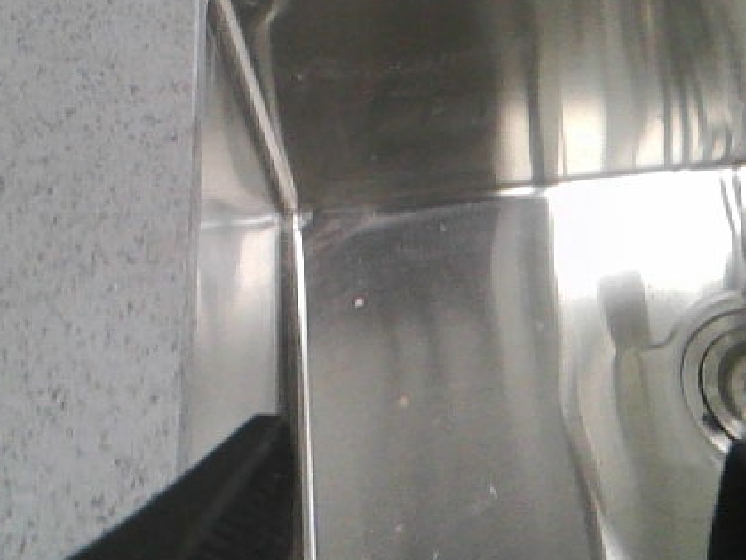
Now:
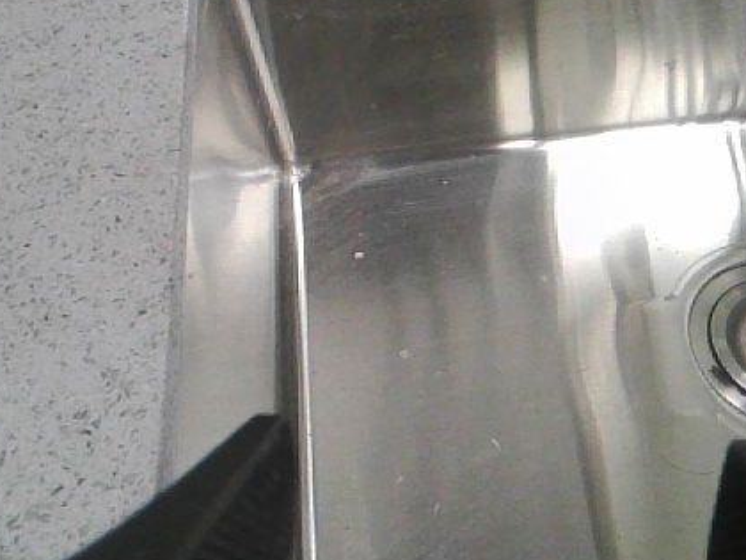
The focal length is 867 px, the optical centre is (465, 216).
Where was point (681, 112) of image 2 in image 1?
[676, 160]
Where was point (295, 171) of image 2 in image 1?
[297, 219]
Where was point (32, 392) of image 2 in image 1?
[50, 480]
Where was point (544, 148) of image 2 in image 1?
[543, 195]
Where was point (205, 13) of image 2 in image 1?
[212, 89]
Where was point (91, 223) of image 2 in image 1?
[104, 309]
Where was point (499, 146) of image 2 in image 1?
[499, 193]
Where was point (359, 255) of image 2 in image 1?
[359, 302]
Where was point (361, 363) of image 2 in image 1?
[362, 412]
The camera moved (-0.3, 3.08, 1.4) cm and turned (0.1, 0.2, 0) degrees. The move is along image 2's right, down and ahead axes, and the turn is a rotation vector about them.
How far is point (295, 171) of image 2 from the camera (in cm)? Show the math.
Same point in image 1: (297, 219)
Lens distortion: small
Corrected for the turn = (297, 219) rotated by (-0.1, -0.2, 0) degrees = (294, 221)
Disparity in y = 221 − 171 = 50 px
Pixels from centre = 221 − 216 = 5 px
Depth = (focal length × move down − pixels from centre × move ahead) ÷ disparity = (867 × 3.08 − 5 × 1.4) ÷ 50 = (2670.36 − 7) ÷ 50 = 2663.36 ÷ 50 = 53.3 cm
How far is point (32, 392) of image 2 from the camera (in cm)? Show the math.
Same point in image 1: (50, 480)
Lens distortion: small
Corrected for the turn = (50, 480) rotated by (-0.1, -0.2, 0) degrees = (46, 482)
Disparity in y = 482 − 392 = 90 px
Pixels from centre = 482 − 216 = 266 px
Depth = (focal length × move down − pixels from centre × move ahead) ÷ disparity = (867 × 3.08 − 266 × 1.4) ÷ 90 = (2670.36 − 372.4) ÷ 90 = 2297.96 ÷ 90 = 25.5 cm
